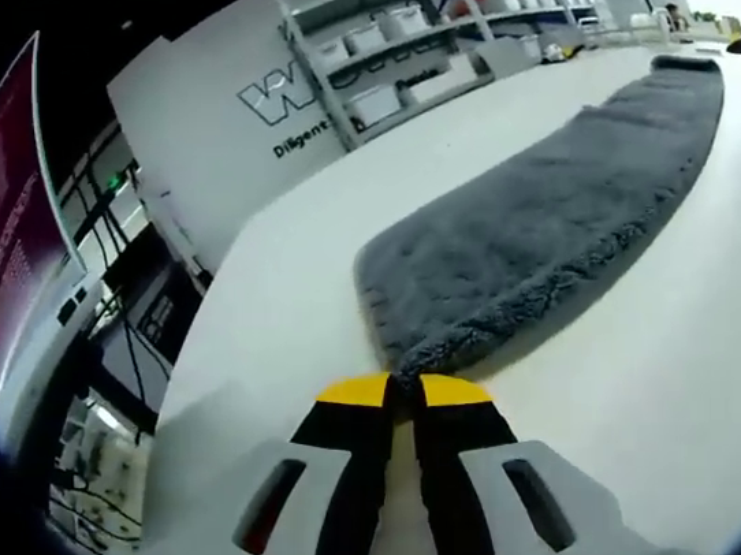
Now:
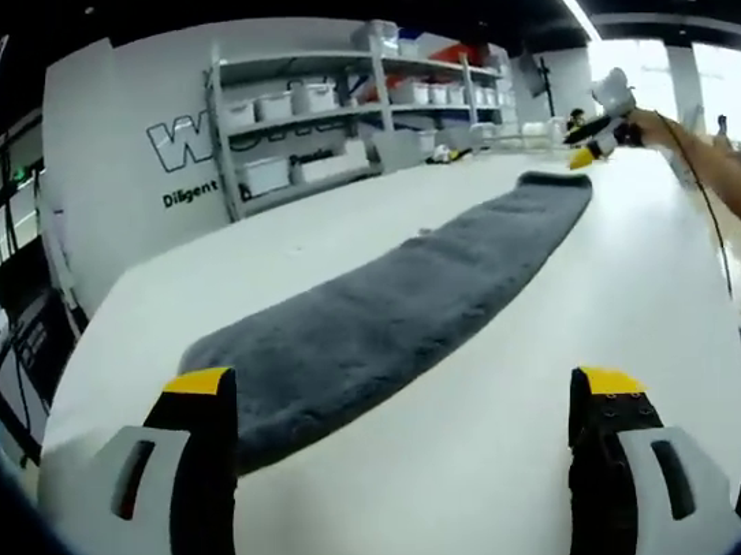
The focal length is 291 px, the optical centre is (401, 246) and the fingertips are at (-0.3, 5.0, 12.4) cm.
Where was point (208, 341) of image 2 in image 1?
[388, 235]
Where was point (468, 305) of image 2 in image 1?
[678, 159]
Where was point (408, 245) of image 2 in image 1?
[582, 117]
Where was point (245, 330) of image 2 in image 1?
[436, 210]
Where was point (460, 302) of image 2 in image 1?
[668, 157]
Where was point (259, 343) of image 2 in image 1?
[461, 217]
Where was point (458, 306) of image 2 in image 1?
[669, 160]
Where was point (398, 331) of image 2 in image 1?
[622, 182]
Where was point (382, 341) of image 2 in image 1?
[608, 196]
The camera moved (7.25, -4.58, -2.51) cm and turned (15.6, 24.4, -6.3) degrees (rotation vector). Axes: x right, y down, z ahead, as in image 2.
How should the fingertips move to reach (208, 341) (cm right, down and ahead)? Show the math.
Match in image 1: (388, 235)
Lens distortion: too large to triangulate
Estimated depth ≈ 23.3 cm
Right of the camera ≈ -19.3 cm
Down from the camera ≈ 9.6 cm
From the fingertips = (right, down, depth) - fingertips = (-19.3, 9.6, 23.3) - (-0.3, 5.0, 12.4) = (-19.0, 4.6, 10.9) cm
Between the fingers? no
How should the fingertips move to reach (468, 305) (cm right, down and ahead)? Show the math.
Match in image 1: (678, 159)
Lens distortion: too large to triangulate
Estimated depth ≈ 23.4 cm
Right of the camera ≈ 5.6 cm
Down from the camera ≈ 4.9 cm
From the fingertips = (right, down, depth) - fingertips = (5.6, 4.9, 23.4) - (-0.3, 5.0, 12.4) = (5.9, -0.1, 11.0) cm
Between the fingers? no
